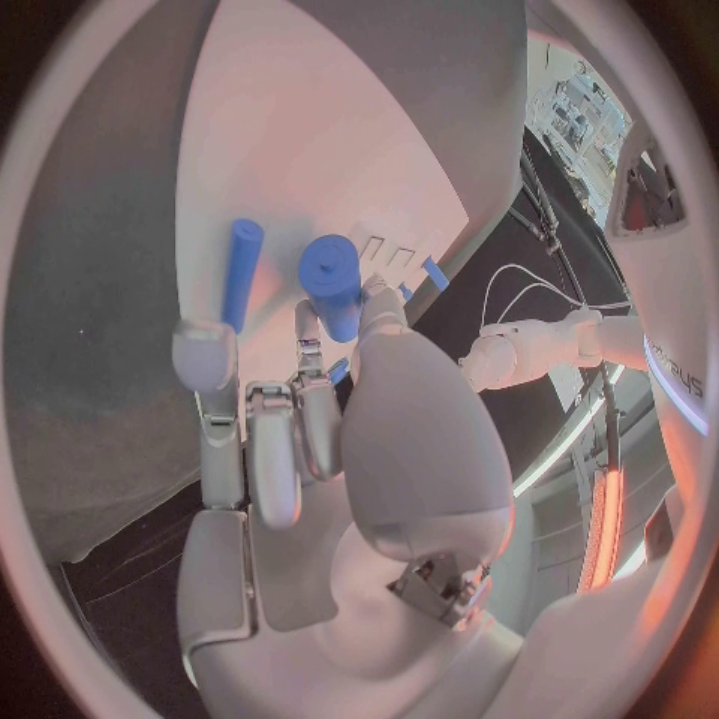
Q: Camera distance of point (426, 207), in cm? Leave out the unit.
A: 16.1
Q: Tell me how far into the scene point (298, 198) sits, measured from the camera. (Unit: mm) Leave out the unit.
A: 81
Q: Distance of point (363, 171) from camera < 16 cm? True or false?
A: true
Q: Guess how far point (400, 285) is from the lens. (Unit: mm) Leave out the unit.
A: 256
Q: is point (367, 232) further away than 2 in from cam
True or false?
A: true
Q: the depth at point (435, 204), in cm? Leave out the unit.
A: 16.8
